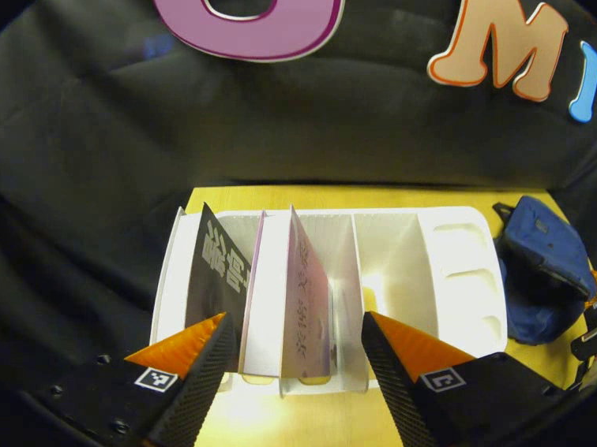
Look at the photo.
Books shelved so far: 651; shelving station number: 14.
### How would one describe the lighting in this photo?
The scene is brightly lit, with the pale surfaces in the lower part of the image appearing somewhat washed out.

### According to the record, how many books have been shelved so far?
651 books

### Who's farther from the camera here, the pink book seen at 306,295 or pixel 341,257?
pixel 341,257

### The white slotted bookshelf seen at 459,270 and pixel 177,186: which of them is farther from the lens?
pixel 177,186

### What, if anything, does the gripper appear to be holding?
The gripper does not appear to be gripping anything, although its open fingers are positioned around the book with the pale spine.

### So which is further, pixel 380,338 or the dark book seen at 213,270?
the dark book seen at 213,270

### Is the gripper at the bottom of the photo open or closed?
The gripper is open, with its two fingers clearly apart.

